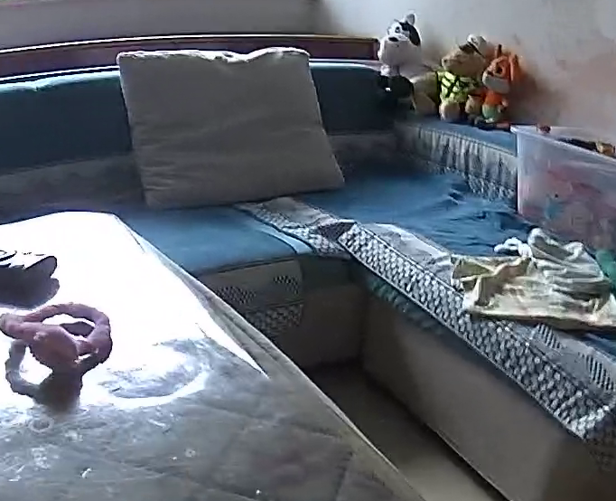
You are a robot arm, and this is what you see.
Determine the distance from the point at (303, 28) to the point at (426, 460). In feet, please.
7.3 feet
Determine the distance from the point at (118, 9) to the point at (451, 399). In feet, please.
6.8 feet
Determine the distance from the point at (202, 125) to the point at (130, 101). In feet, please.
0.7 feet
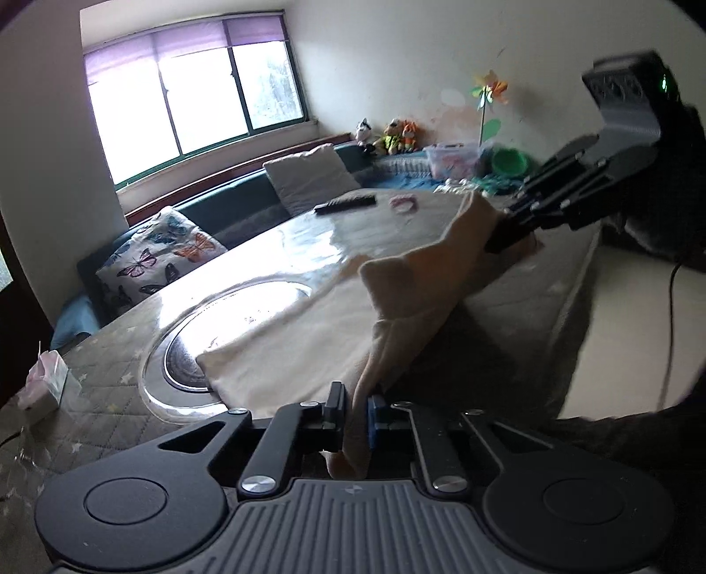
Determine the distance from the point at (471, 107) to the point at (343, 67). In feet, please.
4.3 feet
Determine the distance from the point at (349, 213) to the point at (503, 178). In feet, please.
4.7 feet
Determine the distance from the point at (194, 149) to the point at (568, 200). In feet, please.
10.3 feet
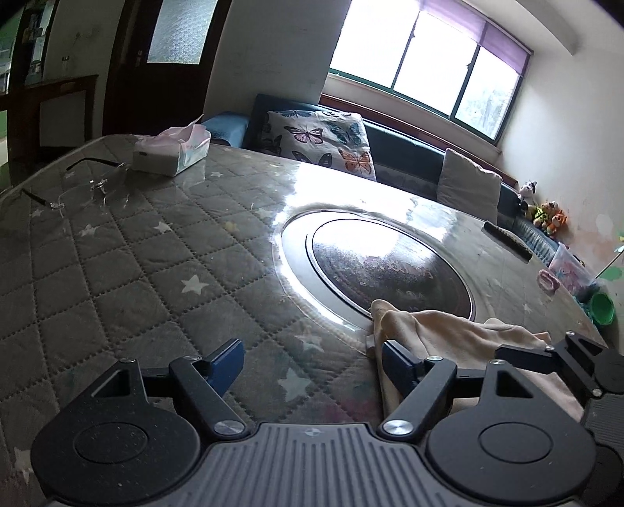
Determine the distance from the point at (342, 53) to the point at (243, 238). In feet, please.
9.2 feet
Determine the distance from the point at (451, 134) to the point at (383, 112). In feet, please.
2.6 feet
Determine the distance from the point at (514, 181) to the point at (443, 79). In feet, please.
4.3 feet
